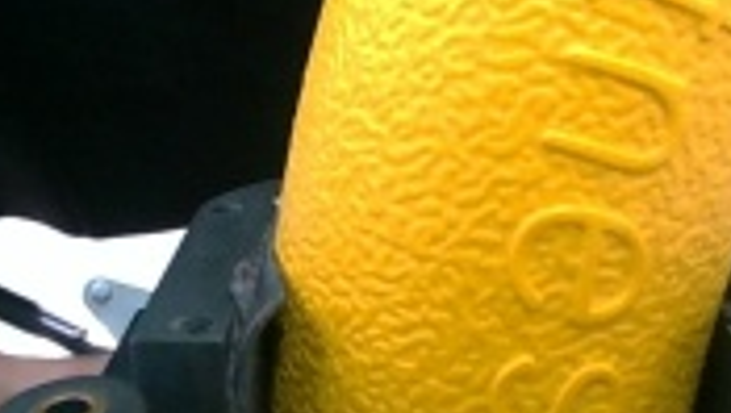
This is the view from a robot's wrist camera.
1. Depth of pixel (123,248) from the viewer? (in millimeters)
1469
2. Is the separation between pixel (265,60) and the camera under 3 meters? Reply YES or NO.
YES
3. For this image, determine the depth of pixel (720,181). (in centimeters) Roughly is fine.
7
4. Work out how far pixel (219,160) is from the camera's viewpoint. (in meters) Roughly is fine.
1.37
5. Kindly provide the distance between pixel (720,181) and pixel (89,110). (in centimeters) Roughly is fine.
135
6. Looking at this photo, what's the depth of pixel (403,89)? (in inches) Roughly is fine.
3
